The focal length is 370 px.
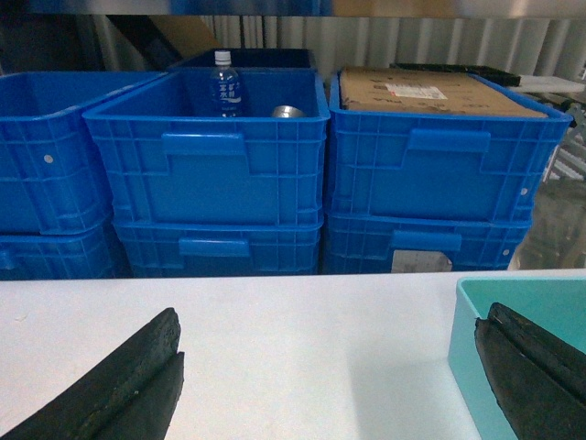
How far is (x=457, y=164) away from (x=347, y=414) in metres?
0.365

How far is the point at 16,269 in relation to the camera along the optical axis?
540 mm

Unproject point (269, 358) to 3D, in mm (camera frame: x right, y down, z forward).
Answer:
(-35, 141, 405)

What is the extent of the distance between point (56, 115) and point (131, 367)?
478 mm

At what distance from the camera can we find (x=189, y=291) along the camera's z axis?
0.498 meters

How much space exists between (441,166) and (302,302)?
0.897 ft

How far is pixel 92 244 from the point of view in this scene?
530 mm

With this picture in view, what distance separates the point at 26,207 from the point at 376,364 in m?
0.492

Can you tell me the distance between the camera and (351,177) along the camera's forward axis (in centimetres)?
54.5

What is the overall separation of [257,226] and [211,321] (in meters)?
0.154

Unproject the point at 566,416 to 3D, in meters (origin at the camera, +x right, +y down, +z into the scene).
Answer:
(0.050, 0.035, 0.069)

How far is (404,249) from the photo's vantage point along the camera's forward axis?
1.958 ft

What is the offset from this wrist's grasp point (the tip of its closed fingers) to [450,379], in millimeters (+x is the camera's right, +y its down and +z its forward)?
(144, 133, 281)

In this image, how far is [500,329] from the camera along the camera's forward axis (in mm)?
91

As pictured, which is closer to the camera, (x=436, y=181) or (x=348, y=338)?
(x=348, y=338)

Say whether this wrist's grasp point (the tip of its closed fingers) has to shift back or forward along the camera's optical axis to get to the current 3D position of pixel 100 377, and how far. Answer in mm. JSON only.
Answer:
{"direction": "back", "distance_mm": 24}

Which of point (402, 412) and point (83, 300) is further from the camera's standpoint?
point (83, 300)

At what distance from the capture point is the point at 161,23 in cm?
119.1

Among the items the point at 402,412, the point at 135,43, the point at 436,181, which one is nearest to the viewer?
the point at 402,412

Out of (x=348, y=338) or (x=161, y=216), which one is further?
(x=161, y=216)

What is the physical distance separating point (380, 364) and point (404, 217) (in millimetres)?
250

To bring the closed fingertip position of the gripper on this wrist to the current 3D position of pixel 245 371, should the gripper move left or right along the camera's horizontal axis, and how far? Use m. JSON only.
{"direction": "left", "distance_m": 0.068}

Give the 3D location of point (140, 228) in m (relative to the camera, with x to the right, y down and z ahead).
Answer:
(-0.236, -0.002, 0.542)

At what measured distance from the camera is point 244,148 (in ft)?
1.538

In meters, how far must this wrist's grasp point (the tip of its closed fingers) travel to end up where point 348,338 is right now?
0.349

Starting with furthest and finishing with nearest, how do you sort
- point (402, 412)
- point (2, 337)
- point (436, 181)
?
point (436, 181) → point (2, 337) → point (402, 412)

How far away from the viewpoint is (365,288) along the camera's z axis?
1.656 feet
